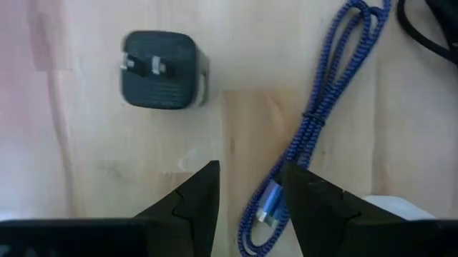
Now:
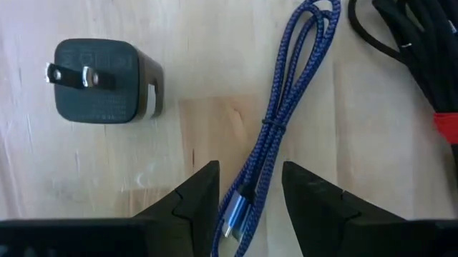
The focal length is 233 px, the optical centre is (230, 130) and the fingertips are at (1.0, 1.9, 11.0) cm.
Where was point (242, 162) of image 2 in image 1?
[279, 152]
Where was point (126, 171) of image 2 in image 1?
[170, 155]
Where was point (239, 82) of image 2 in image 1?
[281, 77]
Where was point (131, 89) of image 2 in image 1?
[187, 79]
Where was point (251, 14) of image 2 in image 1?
[297, 9]
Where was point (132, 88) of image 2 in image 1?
[188, 78]
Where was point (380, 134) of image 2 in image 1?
[419, 133]
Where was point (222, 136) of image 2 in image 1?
[261, 127]
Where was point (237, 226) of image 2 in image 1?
[271, 213]
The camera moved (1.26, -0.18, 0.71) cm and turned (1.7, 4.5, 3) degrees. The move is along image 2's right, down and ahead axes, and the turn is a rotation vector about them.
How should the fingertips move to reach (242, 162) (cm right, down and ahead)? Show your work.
Same point in image 1: (279, 152)
Lens distortion: small
With the camera's turn undone = (279, 152) rotated by (-1.7, -4.5, -3) degrees = (262, 157)
Parallax in x = 262 − 242 = 20 px
Pixels from centre = 262 − 230 = 32 px
Depth = (focal length × move right − pixels from centre × move ahead) ÷ parallax = (233 × 1.26 − 32 × 0.71) ÷ 20 = (293.58 − 22.72) ÷ 20 = 270.86 ÷ 20 = 13.5 cm
Right of the camera = (x − centre x) × depth ÷ focal length = (242 − 230) × 13.5 ÷ 233 = 0.7 cm
Down from the camera = (y − centre y) × depth ÷ focal length = (162 − 130) × 13.5 ÷ 233 = 1.9 cm
From the fingertips = (right, down, depth) − fingertips = (0.7, 1.9, 13.5) − (1.0, 1.9, 11.0) = (-0.3, 0.0, 2.5) cm
If I closed now, would that point be between the fingertips? no
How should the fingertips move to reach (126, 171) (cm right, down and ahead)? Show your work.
Same point in image 1: (170, 155)
Lens distortion: small
With the camera's turn undone = (170, 155) rotated by (-1.7, -4.5, -3) degrees = (151, 166)
Parallax in x = 151 − 126 = 25 px
Pixels from centre = 151 − 230 = -79 px
Depth = (focal length × move right − pixels from centre × move ahead) ÷ parallax = (233 × 1.26 − (-79) × 0.71) ÷ 25 = (293.58 − (-56.09)) ÷ 25 = 349.67 ÷ 25 = 14.0 cm
Right of the camera = (x − centre x) × depth ÷ focal length = (126 − 230) × 14.0 ÷ 233 = -6.2 cm
Down from the camera = (y − centre y) × depth ÷ focal length = (171 − 130) × 14.0 ÷ 233 = 2.5 cm
From the fingertips = (right, down, depth) − fingertips = (-6.2, 2.5, 14.0) − (1.0, 1.9, 11.0) = (-7.2, 0.6, 3.0) cm
If I closed now, would that point be between the fingertips? no
